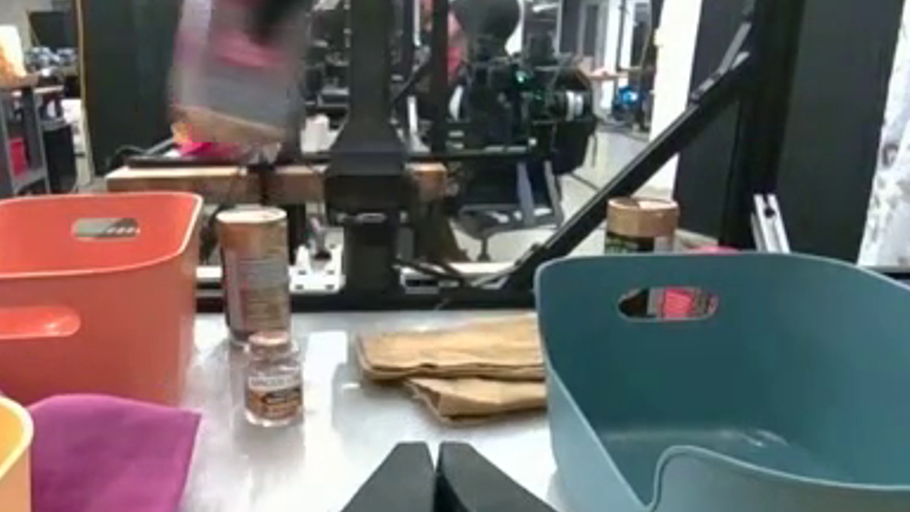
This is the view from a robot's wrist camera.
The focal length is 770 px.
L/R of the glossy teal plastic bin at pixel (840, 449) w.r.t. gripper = right
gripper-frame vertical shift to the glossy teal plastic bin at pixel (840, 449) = 14.7cm down
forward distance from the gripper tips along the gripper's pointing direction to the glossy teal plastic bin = 29.4cm
